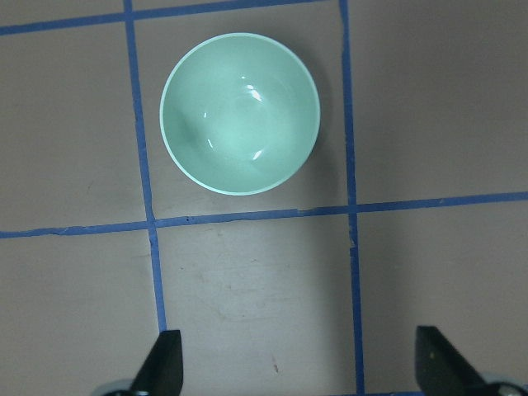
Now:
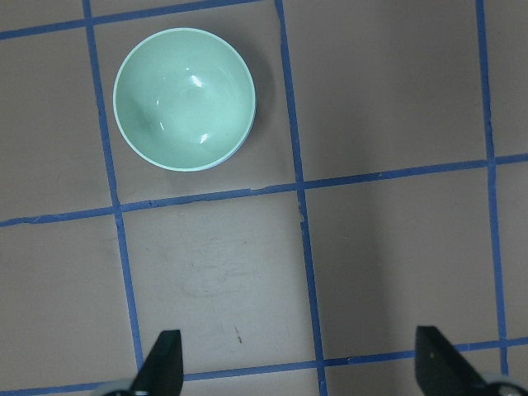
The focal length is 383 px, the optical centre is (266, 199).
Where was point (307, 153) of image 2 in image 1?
[362, 174]
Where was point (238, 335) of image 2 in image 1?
[274, 363]
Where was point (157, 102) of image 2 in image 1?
[204, 113]
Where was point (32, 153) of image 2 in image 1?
[61, 158]
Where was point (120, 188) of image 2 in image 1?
[156, 201]
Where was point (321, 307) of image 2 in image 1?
[366, 339]
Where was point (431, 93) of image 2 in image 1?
[504, 116]
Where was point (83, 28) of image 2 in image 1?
[122, 23]
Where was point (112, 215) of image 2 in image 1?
[146, 231]
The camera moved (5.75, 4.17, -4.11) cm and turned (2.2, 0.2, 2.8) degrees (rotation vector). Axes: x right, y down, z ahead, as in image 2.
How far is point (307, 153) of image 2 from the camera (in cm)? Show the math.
In image 1: (362, 174)
Lens distortion: small
With the camera's turn undone = (362, 174) rotated by (-2.2, -0.2, -2.8) degrees = (359, 184)
Shift in x = 359 - 307 = 52 px
Pixels from centre = 359 - 266 = 93 px
Depth = (focal length * move right - pixels from centre * move ahead) / shift = (383 * 5.75 - 93 * (-4.11)) / 52 = (2202.25 - (-382.23)) / 52 = 2584.48 / 52 = 49.7 cm
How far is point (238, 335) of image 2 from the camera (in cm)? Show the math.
In image 1: (274, 363)
Lens distortion: small
With the camera's turn undone = (274, 363) rotated by (-2.2, -0.2, -2.8) degrees = (281, 380)
Shift in y = 380 - 335 = 45 px
Pixels from centre = 380 - 199 = 181 px
Depth = (focal length * move down - pixels from centre * move ahead) / shift = (383 * 4.17 - 181 * (-4.11)) / 45 = (1597.11 - (-743.91)) / 45 = 2341.02 / 45 = 52.0 cm
